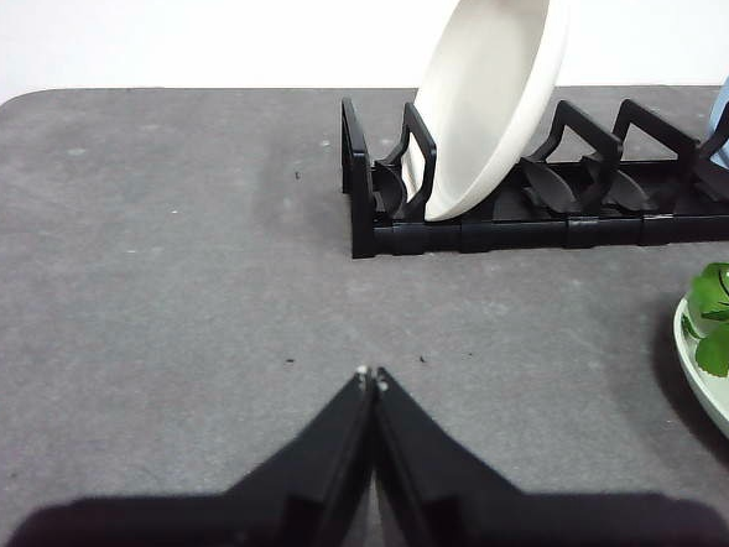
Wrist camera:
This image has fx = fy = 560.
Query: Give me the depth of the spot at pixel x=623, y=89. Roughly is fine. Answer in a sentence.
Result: In this image, the depth of the spot at pixel x=623, y=89 is roughly 762 millimetres.
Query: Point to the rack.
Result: x=548, y=203
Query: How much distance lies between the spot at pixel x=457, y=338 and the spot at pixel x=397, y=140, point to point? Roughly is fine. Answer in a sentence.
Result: As the crow flies, the spot at pixel x=457, y=338 to the spot at pixel x=397, y=140 is 316 millimetres.
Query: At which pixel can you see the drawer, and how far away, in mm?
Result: I can't tell, because I don't see any drawer.
